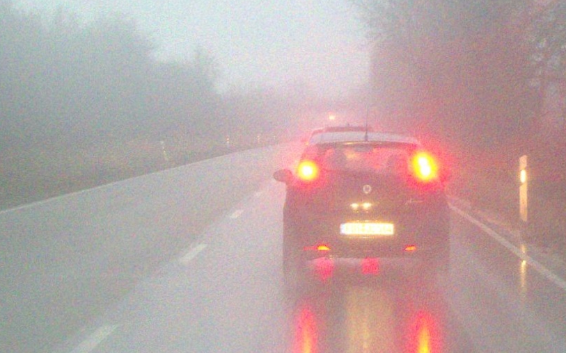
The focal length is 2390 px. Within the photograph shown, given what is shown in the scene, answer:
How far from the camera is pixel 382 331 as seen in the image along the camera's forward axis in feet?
74.4

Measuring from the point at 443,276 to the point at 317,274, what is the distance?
3.95ft

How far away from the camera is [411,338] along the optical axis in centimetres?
2268

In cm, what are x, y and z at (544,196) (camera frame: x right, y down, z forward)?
(421, 32, 3824)

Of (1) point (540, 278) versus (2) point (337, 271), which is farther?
(1) point (540, 278)

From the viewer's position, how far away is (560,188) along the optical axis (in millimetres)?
38134

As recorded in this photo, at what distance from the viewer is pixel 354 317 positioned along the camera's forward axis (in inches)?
894

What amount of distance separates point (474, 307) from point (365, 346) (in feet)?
3.63

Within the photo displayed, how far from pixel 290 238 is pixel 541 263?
52.8 ft

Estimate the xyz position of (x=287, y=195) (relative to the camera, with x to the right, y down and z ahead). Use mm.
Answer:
(43, 184, 22783)

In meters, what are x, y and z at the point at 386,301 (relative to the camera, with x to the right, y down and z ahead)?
(0.98, 1.19, 22.74)

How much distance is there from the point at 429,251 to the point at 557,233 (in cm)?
1576

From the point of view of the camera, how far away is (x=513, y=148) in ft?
126

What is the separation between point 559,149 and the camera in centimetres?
3825

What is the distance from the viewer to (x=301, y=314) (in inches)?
891

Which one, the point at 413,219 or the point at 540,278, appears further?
the point at 540,278

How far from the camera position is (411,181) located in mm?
22681

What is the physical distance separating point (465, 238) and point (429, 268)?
45 centimetres

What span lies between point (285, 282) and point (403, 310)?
115 centimetres

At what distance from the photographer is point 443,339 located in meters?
22.6

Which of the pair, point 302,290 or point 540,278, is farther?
point 540,278
